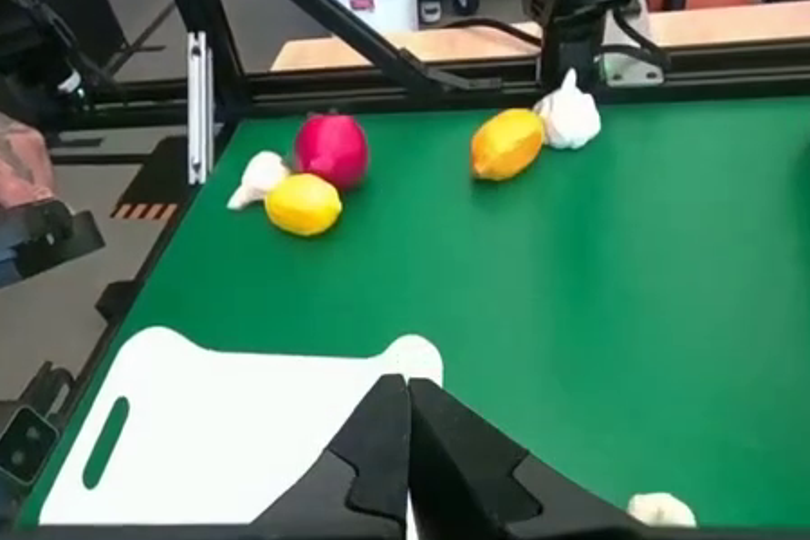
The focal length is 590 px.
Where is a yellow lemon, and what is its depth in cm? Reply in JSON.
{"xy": [303, 203], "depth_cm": 49.0}
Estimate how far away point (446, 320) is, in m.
0.431
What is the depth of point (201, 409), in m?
0.401
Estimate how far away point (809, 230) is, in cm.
42.7
